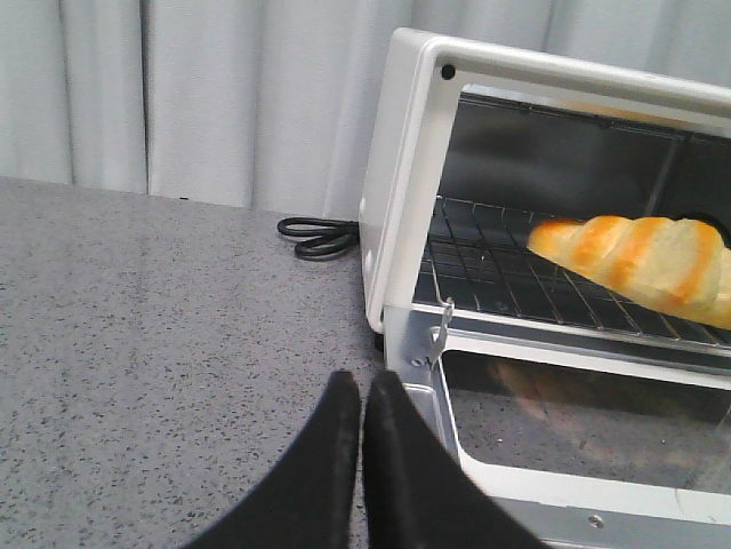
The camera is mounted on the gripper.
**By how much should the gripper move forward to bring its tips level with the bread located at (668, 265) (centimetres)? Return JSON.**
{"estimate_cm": 20.2}

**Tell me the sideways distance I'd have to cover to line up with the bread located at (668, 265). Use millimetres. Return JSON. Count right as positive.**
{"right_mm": 176}

